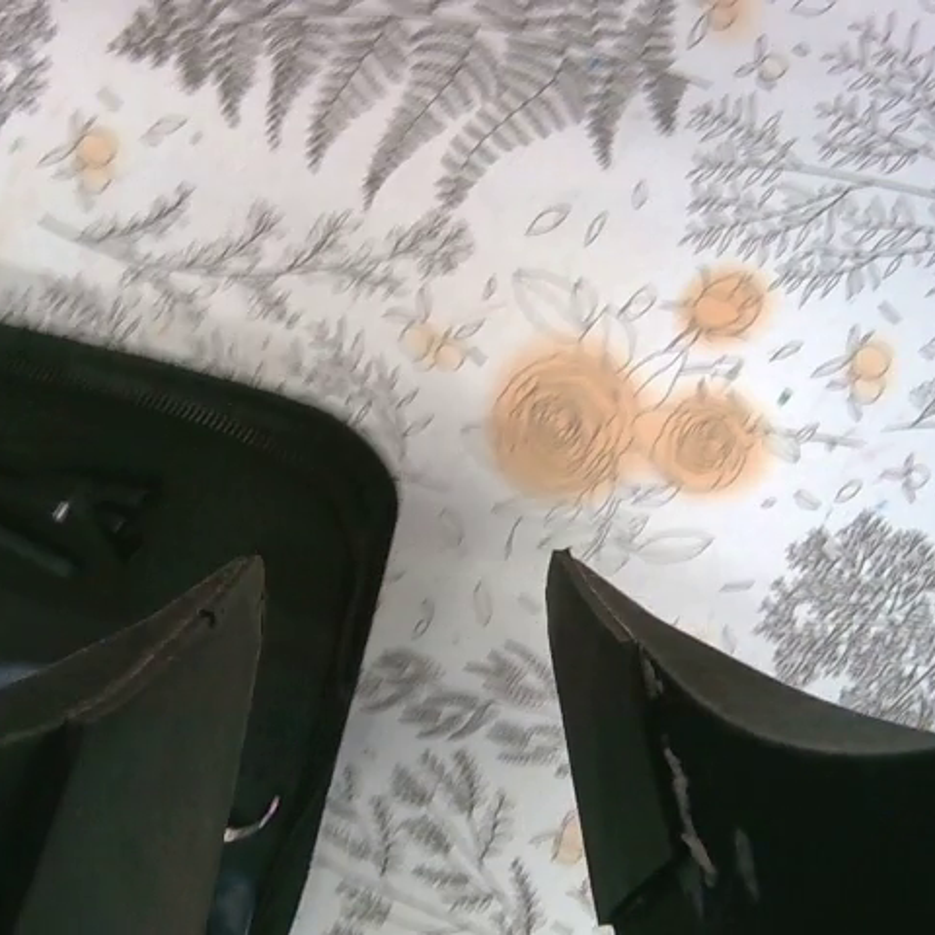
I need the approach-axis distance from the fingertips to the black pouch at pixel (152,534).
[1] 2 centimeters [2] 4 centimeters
2

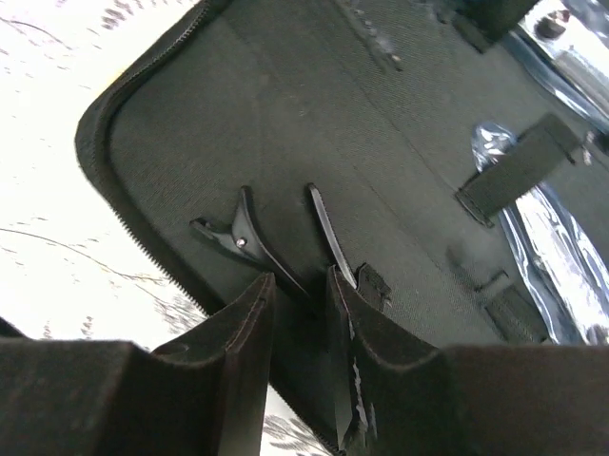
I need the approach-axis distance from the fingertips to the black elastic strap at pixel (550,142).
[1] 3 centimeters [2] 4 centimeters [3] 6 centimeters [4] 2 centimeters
2

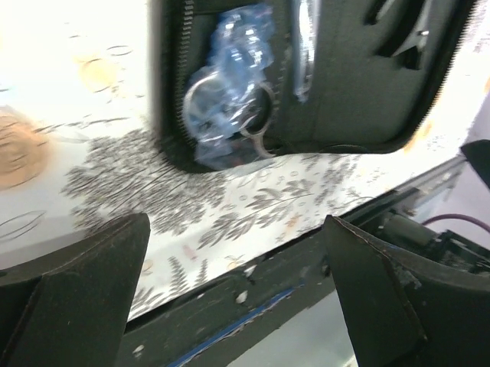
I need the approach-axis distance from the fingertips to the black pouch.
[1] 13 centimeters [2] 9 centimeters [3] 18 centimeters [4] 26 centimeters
2

